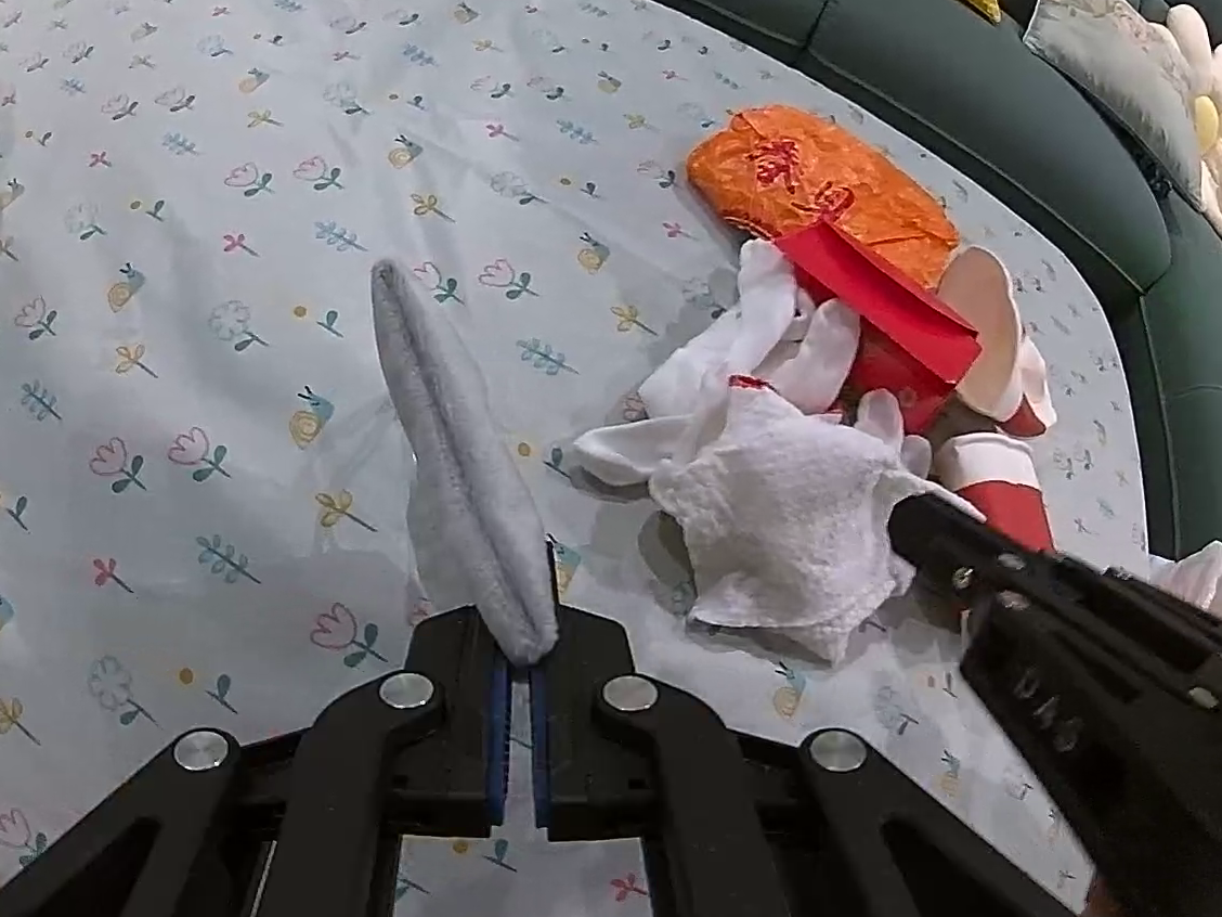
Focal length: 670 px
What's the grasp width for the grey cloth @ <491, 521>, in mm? 14
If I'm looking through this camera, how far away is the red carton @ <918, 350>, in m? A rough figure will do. 0.21
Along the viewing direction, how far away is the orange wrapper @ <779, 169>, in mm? 296
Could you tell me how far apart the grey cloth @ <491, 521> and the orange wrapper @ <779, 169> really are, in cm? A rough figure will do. 27
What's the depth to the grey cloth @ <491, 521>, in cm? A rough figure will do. 10
